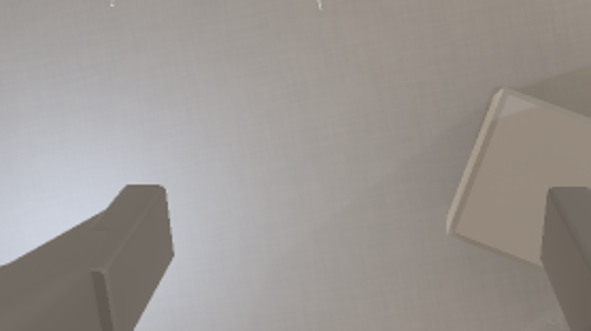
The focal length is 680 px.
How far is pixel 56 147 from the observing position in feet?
0.730

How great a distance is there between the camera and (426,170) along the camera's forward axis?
0.646 feet

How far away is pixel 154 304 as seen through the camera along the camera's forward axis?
21.8 cm

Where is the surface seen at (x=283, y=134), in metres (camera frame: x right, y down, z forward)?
(-0.003, -0.009, 0.206)

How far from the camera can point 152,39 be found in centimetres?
21.4

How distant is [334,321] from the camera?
0.205 m

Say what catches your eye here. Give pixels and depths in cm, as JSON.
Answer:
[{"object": "block", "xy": [558, 155], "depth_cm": 15.2}]

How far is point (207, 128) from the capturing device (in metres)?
0.211

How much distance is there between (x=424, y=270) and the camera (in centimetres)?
19.9

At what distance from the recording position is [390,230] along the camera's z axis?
200 mm
